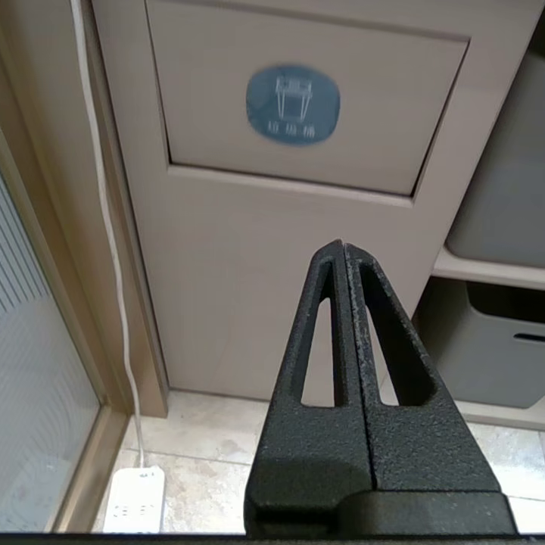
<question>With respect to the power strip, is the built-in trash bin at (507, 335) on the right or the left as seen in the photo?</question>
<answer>Right.</answer>
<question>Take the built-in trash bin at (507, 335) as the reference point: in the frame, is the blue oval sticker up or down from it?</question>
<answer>Up.</answer>
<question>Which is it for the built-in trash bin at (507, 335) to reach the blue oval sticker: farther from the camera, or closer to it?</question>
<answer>Closer.</answer>
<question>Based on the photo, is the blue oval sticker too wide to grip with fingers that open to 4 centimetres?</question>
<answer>Yes.</answer>
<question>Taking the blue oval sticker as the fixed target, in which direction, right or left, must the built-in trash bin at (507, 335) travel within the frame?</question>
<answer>Left.</answer>
